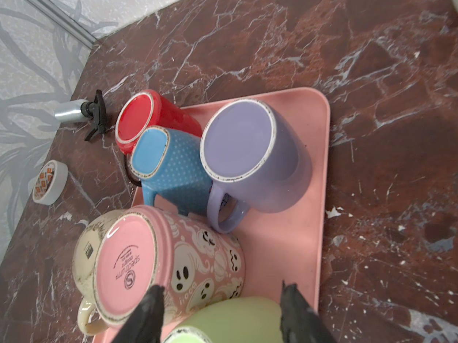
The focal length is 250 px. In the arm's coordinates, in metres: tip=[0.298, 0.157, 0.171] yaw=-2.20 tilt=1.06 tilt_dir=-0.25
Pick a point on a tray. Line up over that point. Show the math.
Tray: at (280, 239)
Where the gripper would land: (315, 293)
Offset right in the image ≈ -0.029 m
Offset up in the image ≈ 0.045 m
Image right, in the arm's axes = (cos(yaw), sin(yaw)) = (cos(-2.20), sin(-2.20)) = (-0.589, -0.808)
Image up, in the arm's axes = (-sin(yaw), cos(yaw)) = (0.808, -0.589)
Move = offset right × image right + offset up × image up = -0.029 × (-0.589, -0.808) + 0.045 × (0.808, -0.589) = (0.053, -0.003) m
Goal = tip + move = (0.298, 0.157) + (0.053, -0.003) = (0.351, 0.154) m
Distance to move = √(0.053² + (-0.003)²) = 0.053 m
Lined up already (within 0.02 m)? 0.053 ≥ 0.02, so no
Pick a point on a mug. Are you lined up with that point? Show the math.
Mug: at (158, 247)
Where the gripper would land: (315, 293)
Offset right in the image ≈ -0.076 m
Offset up in the image ≈ 0.029 m
Image right, in the arm's axes = (cos(yaw), sin(yaw)) = (cos(-2.20), sin(-2.20)) = (-0.589, -0.808)
Image up, in the arm's axes = (-sin(yaw), cos(yaw)) = (0.808, -0.589)
Move = offset right × image right + offset up × image up = -0.076 × (-0.589, -0.808) + 0.029 × (0.808, -0.589) = (0.068, 0.044) m
Goal = tip + move = (0.298, 0.157) + (0.068, 0.044) = (0.366, 0.201) m
Distance to move = √(0.068² + 0.044²) = 0.081 m
Lined up (within 0.02 m)? 0.081 ≥ 0.02, so no
